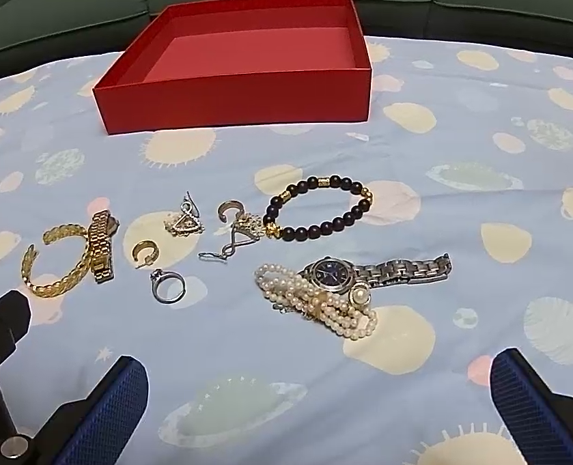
The depth of point (x=324, y=387) is 19.2 centimeters.
The camera sees point (x=365, y=26) at a depth of 92.2 centimeters.
The direct distance between point (x=308, y=234) and point (x=453, y=283) works out to 9.2 centimeters.
